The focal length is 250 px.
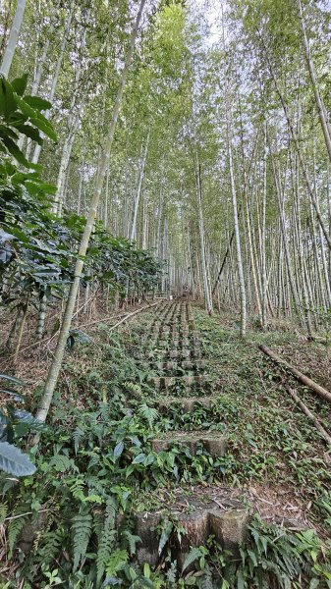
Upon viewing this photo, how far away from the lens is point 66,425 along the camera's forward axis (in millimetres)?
1910

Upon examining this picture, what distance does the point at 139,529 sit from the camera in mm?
1384

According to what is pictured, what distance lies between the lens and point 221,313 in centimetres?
738

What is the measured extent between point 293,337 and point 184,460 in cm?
292

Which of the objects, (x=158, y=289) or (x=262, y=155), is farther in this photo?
(x=158, y=289)

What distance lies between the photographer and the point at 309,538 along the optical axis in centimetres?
136

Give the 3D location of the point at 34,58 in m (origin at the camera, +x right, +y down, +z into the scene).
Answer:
(-2.18, -3.94, 4.17)

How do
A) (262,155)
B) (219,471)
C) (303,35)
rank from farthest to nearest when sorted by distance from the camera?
(262,155) → (303,35) → (219,471)

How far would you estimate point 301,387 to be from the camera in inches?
102

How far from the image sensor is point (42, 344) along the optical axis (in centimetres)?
256

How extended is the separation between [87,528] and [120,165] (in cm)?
951

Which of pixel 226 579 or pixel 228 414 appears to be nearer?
pixel 226 579

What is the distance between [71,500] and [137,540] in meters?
0.44

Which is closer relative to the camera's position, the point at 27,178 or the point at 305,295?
the point at 27,178

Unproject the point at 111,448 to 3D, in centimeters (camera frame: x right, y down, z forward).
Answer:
(-38, 109, 178)

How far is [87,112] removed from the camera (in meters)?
5.04

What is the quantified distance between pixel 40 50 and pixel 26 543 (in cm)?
574

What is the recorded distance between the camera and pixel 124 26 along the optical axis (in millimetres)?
2271

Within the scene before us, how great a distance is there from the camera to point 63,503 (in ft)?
4.77

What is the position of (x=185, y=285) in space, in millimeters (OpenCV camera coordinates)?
(1498, -712, 19062)

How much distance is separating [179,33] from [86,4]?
4.06 metres

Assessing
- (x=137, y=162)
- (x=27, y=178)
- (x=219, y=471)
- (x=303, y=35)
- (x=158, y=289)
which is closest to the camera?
(x=27, y=178)

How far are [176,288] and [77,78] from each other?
15.7 metres
